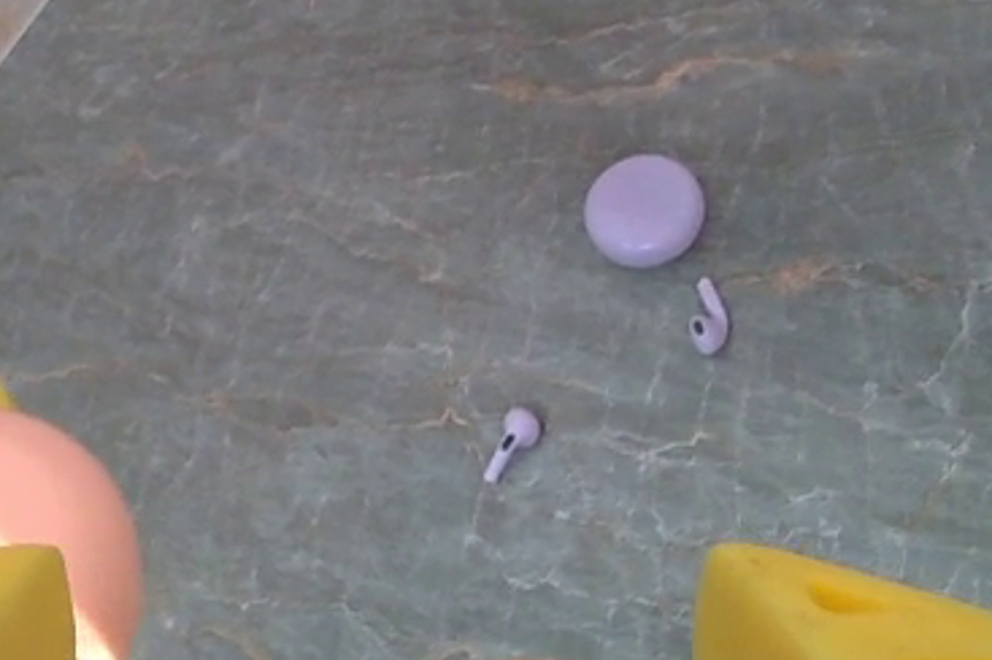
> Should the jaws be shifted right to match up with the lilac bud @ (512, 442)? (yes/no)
yes
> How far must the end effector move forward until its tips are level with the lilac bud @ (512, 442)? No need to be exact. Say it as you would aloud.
two hundred seventy-two millimetres
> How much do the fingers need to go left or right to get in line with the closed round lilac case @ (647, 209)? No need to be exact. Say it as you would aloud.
one hundred ten millimetres right
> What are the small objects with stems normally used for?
They are worn in the ears to listen to music or other audio.
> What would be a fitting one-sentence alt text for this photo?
Lilac wireless earbuds and a rounded case lie on a veined grey-green stone surface, with yellow gripper jaws at the edge.
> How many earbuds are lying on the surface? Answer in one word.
Two
